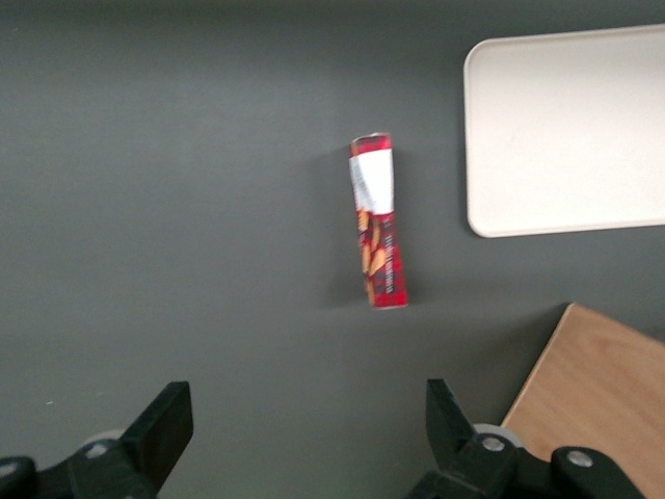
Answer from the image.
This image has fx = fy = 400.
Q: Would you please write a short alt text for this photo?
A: A slim red and white packet lies on a dark grey surface near a pale tray and a wooden board, with black gripper fingers at the bottom edge.
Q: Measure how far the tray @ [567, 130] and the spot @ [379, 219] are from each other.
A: 31.1 cm
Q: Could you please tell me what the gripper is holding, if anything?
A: Nothing at the moment.
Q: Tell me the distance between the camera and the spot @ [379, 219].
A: 48.1 cm
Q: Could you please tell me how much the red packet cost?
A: I'm sorry, but I can't tell the price of the red packet from this photo.
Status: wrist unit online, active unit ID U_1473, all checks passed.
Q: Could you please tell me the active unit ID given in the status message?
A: The active unit ID is U_1473.
